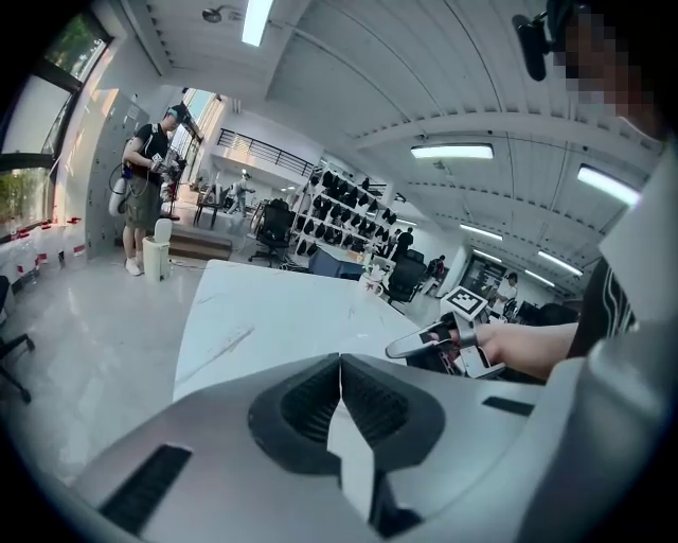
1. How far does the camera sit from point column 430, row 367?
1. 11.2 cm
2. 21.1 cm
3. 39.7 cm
2. 21.1 cm
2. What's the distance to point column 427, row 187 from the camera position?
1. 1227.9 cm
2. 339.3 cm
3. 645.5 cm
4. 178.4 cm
2. 339.3 cm
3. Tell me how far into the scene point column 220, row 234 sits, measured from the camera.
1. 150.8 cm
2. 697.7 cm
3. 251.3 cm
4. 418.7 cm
3. 251.3 cm
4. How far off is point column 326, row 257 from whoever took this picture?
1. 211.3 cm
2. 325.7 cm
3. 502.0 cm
1. 211.3 cm
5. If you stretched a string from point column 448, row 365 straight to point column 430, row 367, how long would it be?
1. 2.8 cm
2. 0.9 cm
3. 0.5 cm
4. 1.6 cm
1. 2.8 cm
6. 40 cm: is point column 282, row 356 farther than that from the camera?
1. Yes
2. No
2. No
